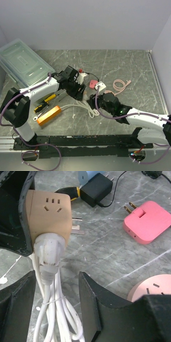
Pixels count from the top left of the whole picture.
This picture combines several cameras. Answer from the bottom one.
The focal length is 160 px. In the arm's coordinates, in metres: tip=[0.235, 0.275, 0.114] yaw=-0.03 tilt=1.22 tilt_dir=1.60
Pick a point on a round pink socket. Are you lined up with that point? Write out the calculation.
Round pink socket: pixel (169, 286)
Spot straight below the gripper: (71, 289)
Gap right in the picture ≈ 0.133 m
Gap up in the picture ≈ -0.003 m
Picture right, in the arm's axes = (cos(yaw), sin(yaw)) = (cos(-0.03), sin(-0.03)) = (1.000, -0.030)
Picture up, in the arm's axes = (-sin(yaw), cos(yaw)) = (0.030, 1.000)
Move = gap right × picture right + gap up × picture up = 0.133 × (1.000, -0.030) + (-0.003) × (0.030, 1.000) = (0.133, -0.007) m
New position = tip + move = (0.235, 0.275) + (0.133, -0.007) = (0.368, 0.268) m
Distance to move = √(0.133² + (-0.007)²) = 0.133 m
Lined up (within 0.02 m)? 0.133 ≥ 0.02, so no
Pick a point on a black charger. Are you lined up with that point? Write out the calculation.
Black charger: pixel (97, 187)
Spot straight below the gripper: (71, 289)
Gap right in the picture ≈ 0.052 m
Gap up in the picture ≈ 0.169 m
Picture right, in the arm's axes = (cos(yaw), sin(yaw)) = (cos(-0.03), sin(-0.03)) = (1.000, -0.030)
Picture up, in the arm's axes = (-sin(yaw), cos(yaw)) = (0.030, 1.000)
Move = gap right × picture right + gap up × picture up = 0.052 × (1.000, -0.030) + 0.169 × (0.030, 1.000) = (0.057, 0.167) m
New position = tip + move = (0.235, 0.275) + (0.057, 0.167) = (0.292, 0.442) m
Distance to move = √(0.057² + 0.167²) = 0.176 m
Lined up (within 0.02 m)? 0.176 ≥ 0.02, so no
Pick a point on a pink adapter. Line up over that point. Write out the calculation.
Pink adapter: pixel (147, 220)
Spot straight below the gripper: (71, 289)
Gap right in the picture ≈ 0.127 m
Gap up in the picture ≈ 0.102 m
Picture right, in the arm's axes = (cos(yaw), sin(yaw)) = (cos(-0.03), sin(-0.03)) = (1.000, -0.030)
Picture up, in the arm's axes = (-sin(yaw), cos(yaw)) = (0.030, 1.000)
Move = gap right × picture right + gap up × picture up = 0.127 × (1.000, -0.030) + 0.102 × (0.030, 1.000) = (0.130, 0.098) m
New position = tip + move = (0.235, 0.275) + (0.130, 0.098) = (0.365, 0.373) m
Distance to move = √(0.130² + 0.098²) = 0.163 m
Lined up before the move (within 0.02 m)? 0.163 ≥ 0.02, so no
